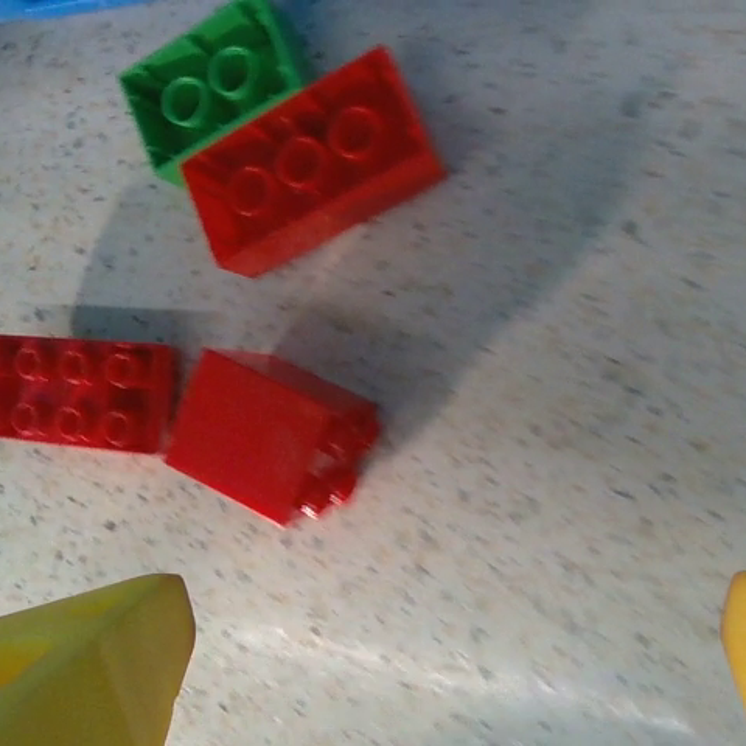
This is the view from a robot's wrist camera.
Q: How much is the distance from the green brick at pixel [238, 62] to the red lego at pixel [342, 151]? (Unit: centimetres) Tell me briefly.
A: Roughly 4.2 cm.
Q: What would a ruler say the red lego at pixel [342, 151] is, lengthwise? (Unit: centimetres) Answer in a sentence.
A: I make the red lego at pixel [342, 151] about 6.3 cm.
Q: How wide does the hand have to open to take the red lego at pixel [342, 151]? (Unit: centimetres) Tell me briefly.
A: Approximately 3.5 cm.
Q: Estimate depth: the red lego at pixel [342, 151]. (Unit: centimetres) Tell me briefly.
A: Maybe 15.2 cm.
